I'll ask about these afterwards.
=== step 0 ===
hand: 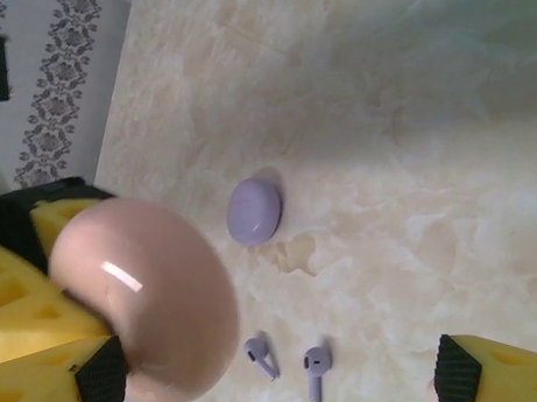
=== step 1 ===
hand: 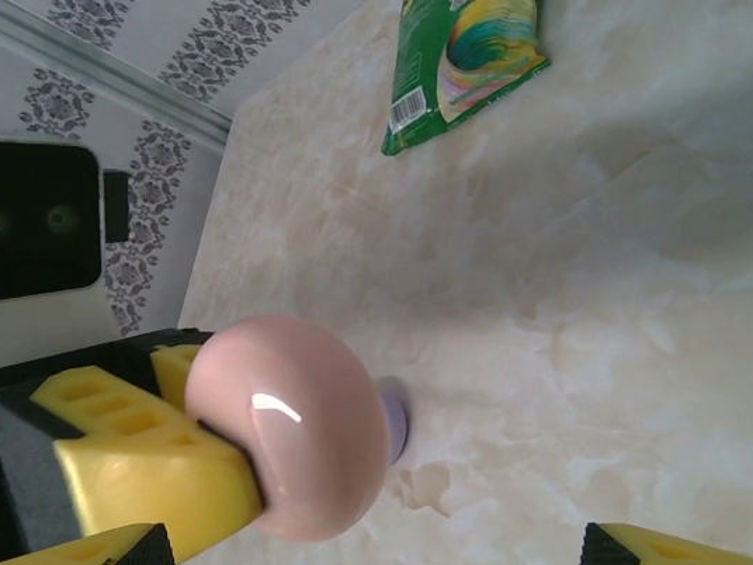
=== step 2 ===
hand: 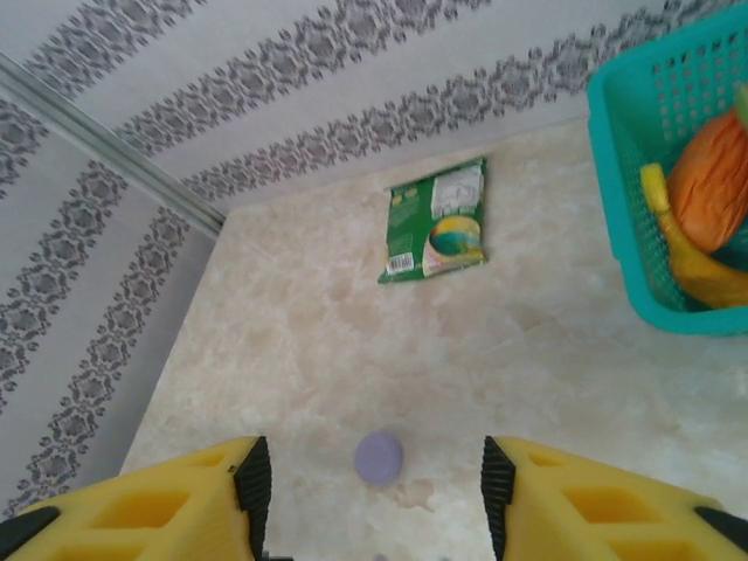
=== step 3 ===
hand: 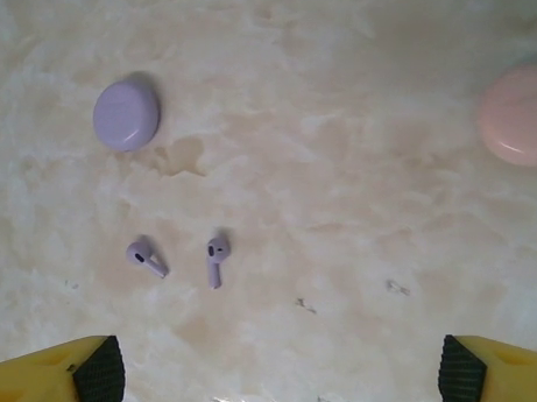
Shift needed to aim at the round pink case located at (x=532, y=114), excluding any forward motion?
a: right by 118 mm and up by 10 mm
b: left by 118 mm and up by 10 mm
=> a: right by 118 mm and up by 10 mm
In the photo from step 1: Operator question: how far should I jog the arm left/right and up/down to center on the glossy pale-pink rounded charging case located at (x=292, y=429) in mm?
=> Left by 16 mm and up by 14 mm
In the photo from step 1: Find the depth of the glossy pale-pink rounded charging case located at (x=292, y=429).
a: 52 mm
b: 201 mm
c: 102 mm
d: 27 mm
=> c: 102 mm
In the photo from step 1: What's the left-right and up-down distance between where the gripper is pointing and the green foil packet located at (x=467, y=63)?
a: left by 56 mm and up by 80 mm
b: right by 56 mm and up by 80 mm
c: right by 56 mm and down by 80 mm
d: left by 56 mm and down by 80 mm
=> b: right by 56 mm and up by 80 mm
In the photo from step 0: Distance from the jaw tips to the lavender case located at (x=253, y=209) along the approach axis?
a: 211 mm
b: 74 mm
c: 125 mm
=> a: 211 mm
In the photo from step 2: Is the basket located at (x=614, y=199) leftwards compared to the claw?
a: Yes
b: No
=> b: No
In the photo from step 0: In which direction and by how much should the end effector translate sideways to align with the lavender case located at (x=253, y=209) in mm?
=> Left by 18 mm
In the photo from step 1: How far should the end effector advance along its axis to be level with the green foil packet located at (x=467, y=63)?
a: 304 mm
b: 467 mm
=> a: 304 mm
